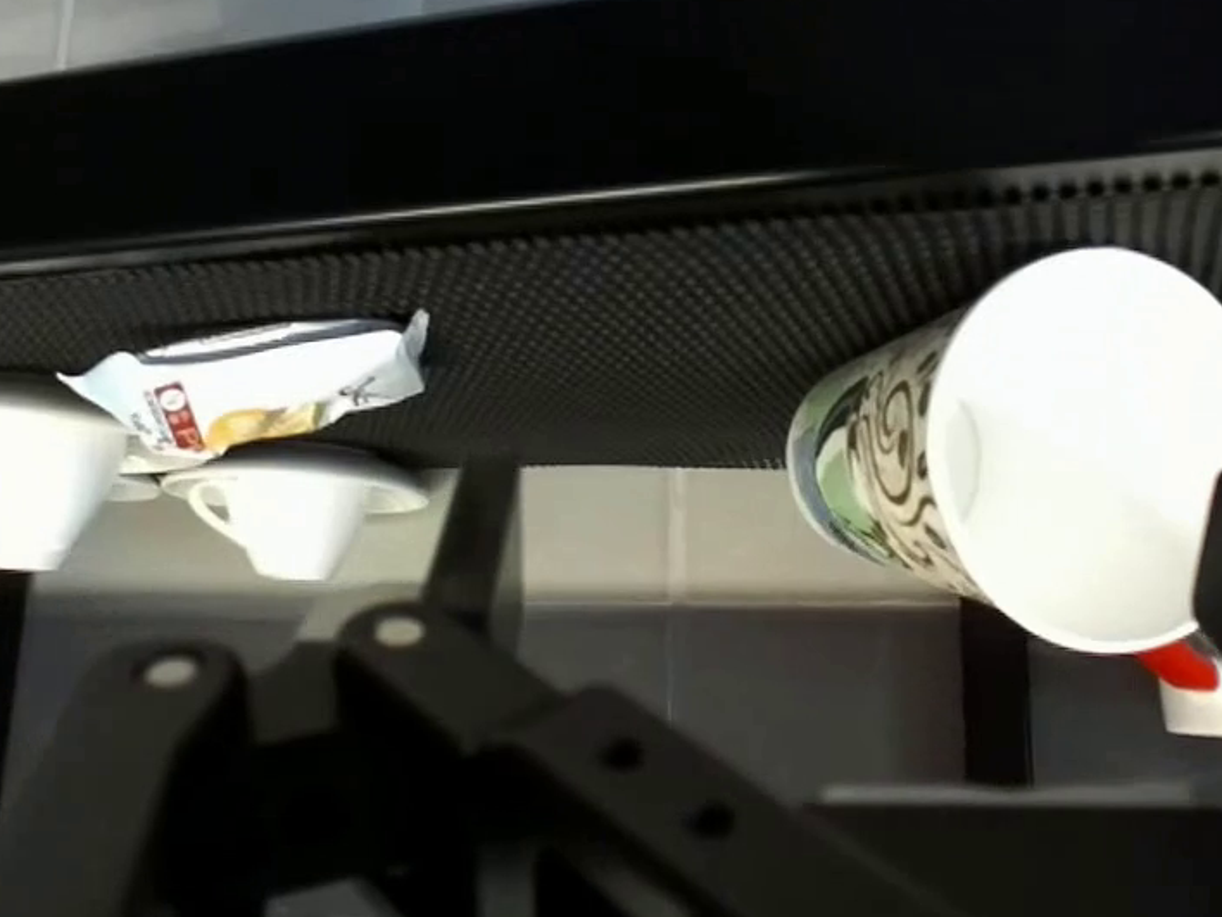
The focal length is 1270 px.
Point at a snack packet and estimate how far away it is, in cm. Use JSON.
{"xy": [264, 385], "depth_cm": 35.2}
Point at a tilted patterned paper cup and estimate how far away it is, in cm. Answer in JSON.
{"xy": [867, 461], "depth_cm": 30.7}
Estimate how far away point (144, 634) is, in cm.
66.2
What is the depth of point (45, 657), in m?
0.68
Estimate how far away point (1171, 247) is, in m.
0.28
